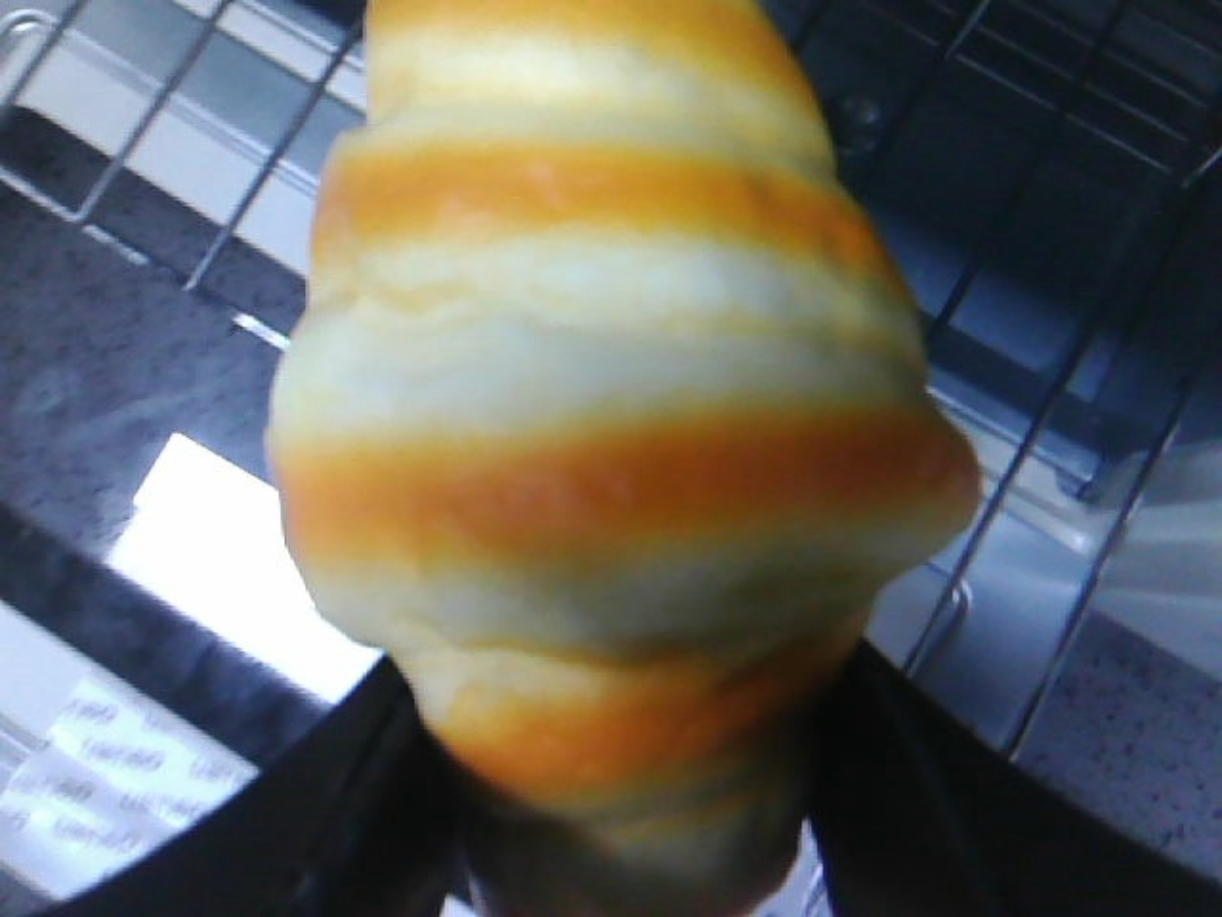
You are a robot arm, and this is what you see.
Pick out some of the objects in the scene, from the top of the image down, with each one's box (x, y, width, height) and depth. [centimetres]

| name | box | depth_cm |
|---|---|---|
| metal wire rack | [0, 0, 1222, 753] | 21.2 |
| white paper | [107, 434, 273, 269] | 22.6 |

